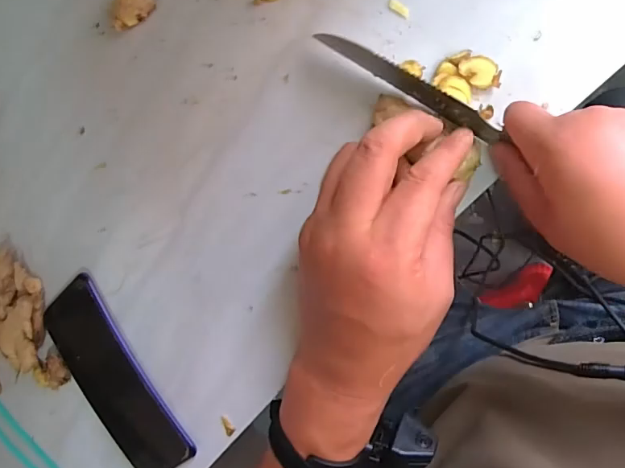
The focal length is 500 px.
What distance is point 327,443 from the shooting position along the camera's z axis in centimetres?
28.3

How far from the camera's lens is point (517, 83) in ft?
0.91

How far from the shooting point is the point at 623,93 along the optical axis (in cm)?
49.5

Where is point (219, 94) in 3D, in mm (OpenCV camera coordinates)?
(-69, -92, 329)

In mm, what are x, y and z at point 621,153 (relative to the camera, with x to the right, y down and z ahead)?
(139, -40, 193)

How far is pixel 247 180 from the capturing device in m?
0.33

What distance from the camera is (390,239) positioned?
22.6cm

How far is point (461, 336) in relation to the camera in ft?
1.65

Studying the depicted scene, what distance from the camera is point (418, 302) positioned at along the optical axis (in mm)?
236

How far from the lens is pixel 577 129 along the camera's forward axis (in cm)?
20.8

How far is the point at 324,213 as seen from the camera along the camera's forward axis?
0.827 feet
